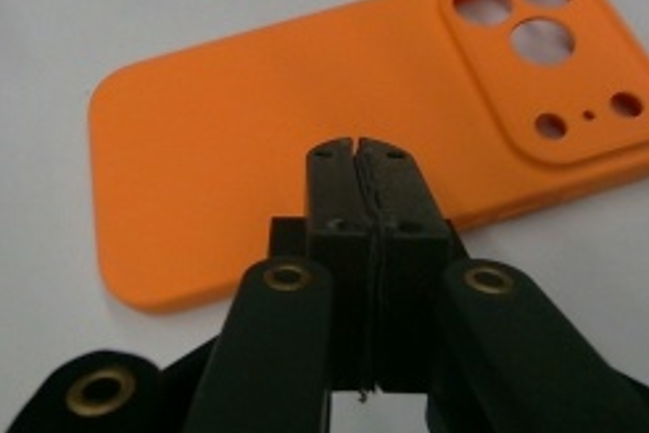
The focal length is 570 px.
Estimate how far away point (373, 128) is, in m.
0.15
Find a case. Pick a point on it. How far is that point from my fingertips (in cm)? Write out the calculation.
Where the fingertips would meet: pixel (343, 186), depth ~ 11.2 cm
Case: pixel (267, 130), depth ~ 15.5 cm
Forward = object depth - fingertip depth = 15.5 - 11.2 = 4.3 cm
Right of the fingertips ~ -1.7 cm
Down from the fingertips ~ -1.2 cm
Total distance = sqrt(forward**2 + right**2 + down**2) = sqrt(4.3**2 + (-1.7)**2 + (-1.2)**2) = 4.8 cm
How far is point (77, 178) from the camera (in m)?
0.17
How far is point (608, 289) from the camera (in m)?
0.13
